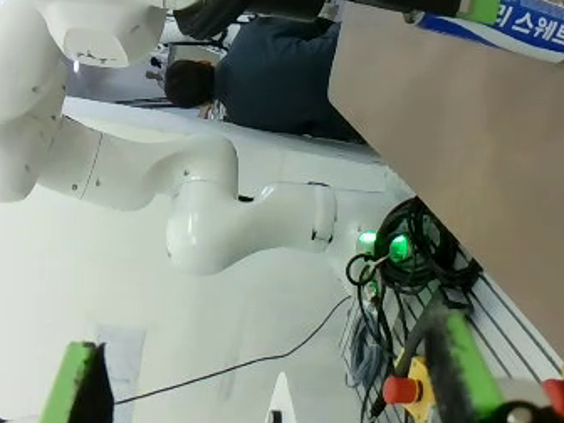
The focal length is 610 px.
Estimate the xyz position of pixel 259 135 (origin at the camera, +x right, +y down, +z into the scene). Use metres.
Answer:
(-0.071, -0.240, 1.895)

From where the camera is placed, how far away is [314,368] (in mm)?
1288

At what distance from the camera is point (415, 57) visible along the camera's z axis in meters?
0.73

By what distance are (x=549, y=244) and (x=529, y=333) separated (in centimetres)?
25.7

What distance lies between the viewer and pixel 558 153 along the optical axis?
0.44 metres

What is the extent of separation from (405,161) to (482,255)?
223 millimetres

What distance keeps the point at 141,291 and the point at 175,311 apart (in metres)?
0.14

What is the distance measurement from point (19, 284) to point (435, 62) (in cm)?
167.9

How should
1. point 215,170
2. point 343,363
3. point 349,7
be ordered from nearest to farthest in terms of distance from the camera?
point 215,170, point 349,7, point 343,363

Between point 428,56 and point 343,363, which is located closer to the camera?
point 428,56

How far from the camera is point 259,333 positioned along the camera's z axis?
6.845 ft

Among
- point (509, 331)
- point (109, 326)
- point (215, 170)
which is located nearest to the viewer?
point (509, 331)

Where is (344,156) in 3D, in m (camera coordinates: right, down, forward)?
(0.205, -0.176, 1.956)

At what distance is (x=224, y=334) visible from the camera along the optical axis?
2.07 m

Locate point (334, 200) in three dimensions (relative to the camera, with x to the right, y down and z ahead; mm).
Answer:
(86, -17, 982)

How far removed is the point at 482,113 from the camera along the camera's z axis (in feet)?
1.84

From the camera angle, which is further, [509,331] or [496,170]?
[509,331]

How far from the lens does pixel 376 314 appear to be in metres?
0.98

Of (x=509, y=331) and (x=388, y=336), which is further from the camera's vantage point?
(x=388, y=336)

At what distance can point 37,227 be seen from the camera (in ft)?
6.03

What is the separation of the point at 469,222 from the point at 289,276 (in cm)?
147.8

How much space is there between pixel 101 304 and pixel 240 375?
0.56m

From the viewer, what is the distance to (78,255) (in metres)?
1.89
